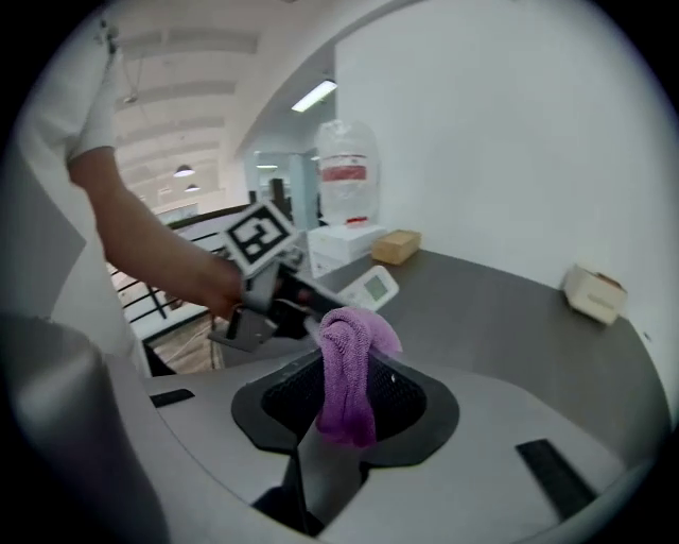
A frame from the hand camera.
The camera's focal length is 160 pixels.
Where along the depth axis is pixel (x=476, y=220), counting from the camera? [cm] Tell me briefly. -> Its depth is about 50.0 centimetres.
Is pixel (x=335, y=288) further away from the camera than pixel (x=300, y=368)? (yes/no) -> Yes
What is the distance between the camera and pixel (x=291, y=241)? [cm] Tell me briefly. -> Its depth is about 15.5 centimetres.
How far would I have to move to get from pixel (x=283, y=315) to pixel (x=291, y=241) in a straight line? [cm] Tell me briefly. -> Approximately 8.1 centimetres.
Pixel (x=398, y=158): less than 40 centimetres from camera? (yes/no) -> No
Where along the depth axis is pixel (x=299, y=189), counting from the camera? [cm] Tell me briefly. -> I'd say 412.9 centimetres.
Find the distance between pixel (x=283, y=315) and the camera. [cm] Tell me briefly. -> Approximately 16.7 centimetres.
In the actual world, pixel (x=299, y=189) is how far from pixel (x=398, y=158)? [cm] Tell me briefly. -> Somewhere around 419.2 centimetres.
